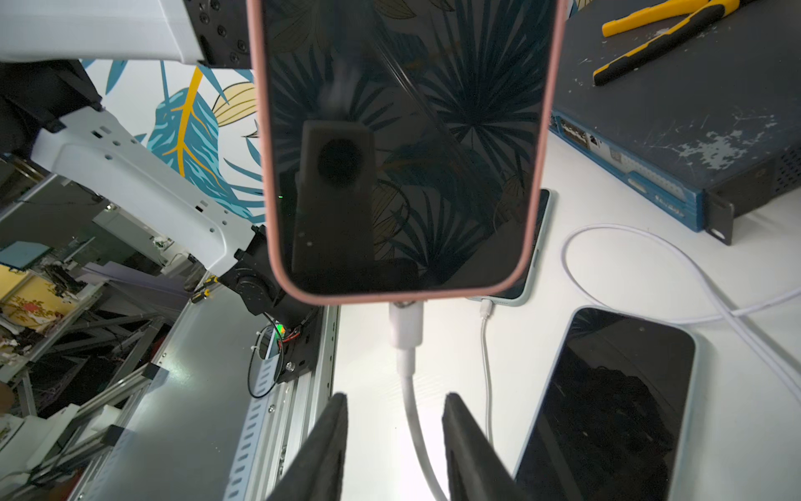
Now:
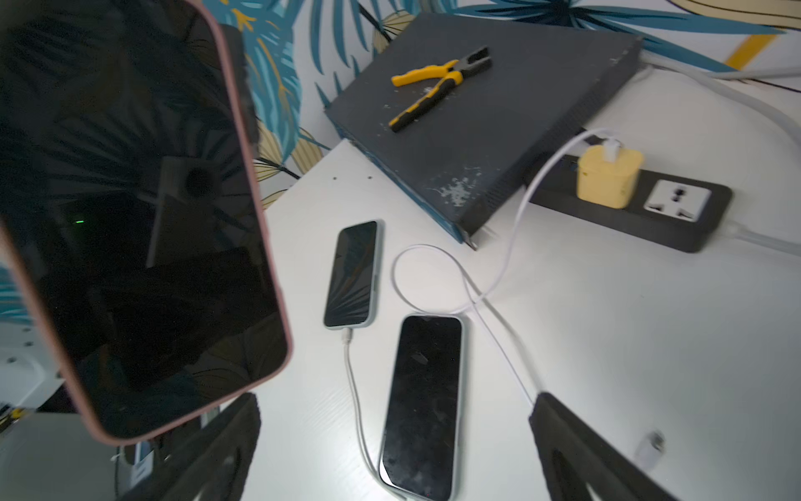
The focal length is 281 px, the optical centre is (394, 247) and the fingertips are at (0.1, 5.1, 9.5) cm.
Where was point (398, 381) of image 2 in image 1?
[559, 385]
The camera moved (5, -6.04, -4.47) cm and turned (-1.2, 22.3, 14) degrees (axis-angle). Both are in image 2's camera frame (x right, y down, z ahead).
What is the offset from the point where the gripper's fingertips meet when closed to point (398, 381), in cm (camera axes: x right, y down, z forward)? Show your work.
Match in image 1: (559, 385)
Lens distortion: small
Corrected for the turn = (559, 385) rotated by (1.2, -22.3, -14) degrees = (457, 333)
Shift in x = 457 - 398 = 59 px
Pixels from centre = 457 - 394 = 63 px
Depth = (focal length * move right - pixels from centre * move ahead) / shift = (281 * 5 - 63 * (-4.47)) / 59 = (1405 - (-281.61)) / 59 = 1686.61 / 59 = 28.6 cm
Right of the camera ≈ 0.4 cm
Down from the camera ≈ 12.7 cm
Offset = (right, down, depth) - fingertips = (0.4, 12.7, 28.6) - (0.1, 5.1, 9.5) = (0.3, 7.6, 19.1) cm
If I closed now, would that point be between the fingertips? no
